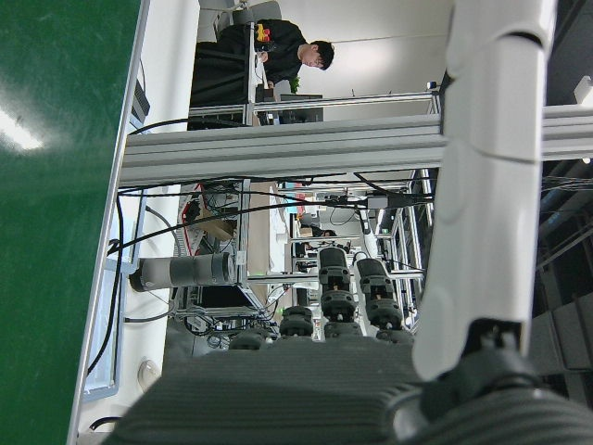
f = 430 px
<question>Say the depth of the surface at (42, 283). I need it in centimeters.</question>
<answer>26.5 centimeters</answer>
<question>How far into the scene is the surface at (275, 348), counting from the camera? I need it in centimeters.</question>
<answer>11.0 centimeters</answer>
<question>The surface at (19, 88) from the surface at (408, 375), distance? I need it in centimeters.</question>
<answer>26.7 centimeters</answer>
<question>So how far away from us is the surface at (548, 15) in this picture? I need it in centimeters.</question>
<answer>8.1 centimeters</answer>
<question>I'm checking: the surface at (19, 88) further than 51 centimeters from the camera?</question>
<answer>no</answer>
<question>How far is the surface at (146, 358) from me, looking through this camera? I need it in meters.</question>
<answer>1.004 meters</answer>
